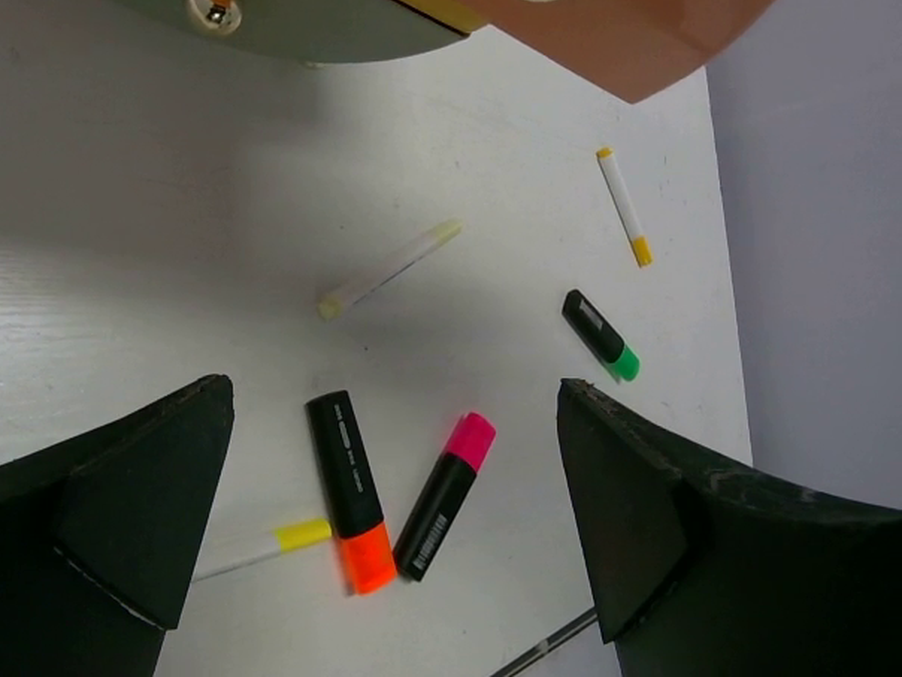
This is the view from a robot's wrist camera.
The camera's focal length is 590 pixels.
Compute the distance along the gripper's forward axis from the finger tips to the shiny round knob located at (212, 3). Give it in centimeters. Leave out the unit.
15
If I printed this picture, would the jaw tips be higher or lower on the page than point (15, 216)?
lower
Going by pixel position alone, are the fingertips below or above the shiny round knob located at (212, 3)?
below
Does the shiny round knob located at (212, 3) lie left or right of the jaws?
left
